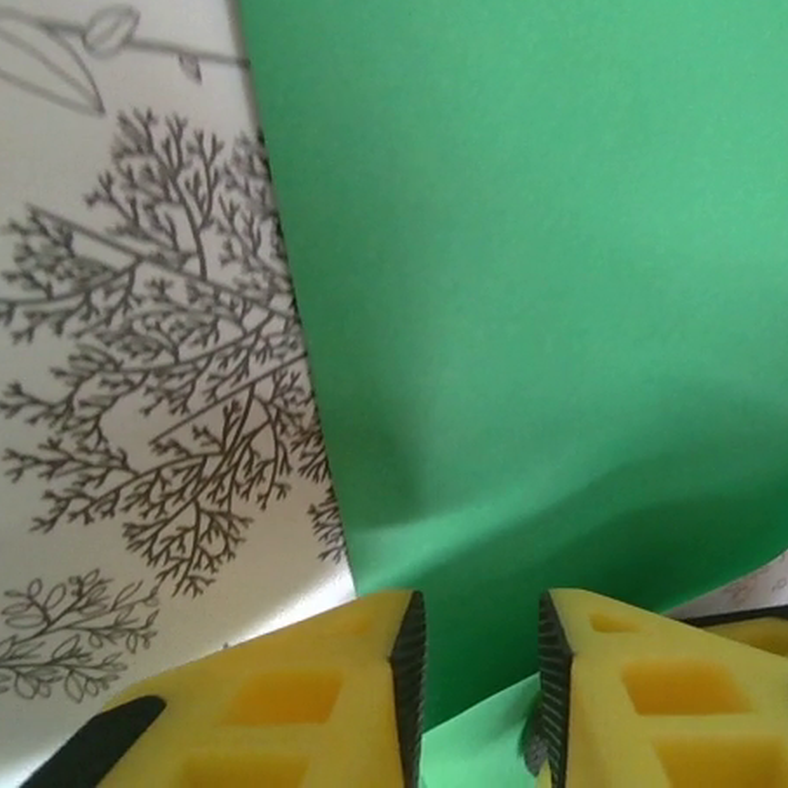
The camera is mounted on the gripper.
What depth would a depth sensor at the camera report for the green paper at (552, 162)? 10.3 centimeters.
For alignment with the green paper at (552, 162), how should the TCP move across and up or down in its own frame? Right: 1.1 centimeters, up: 5.5 centimeters.
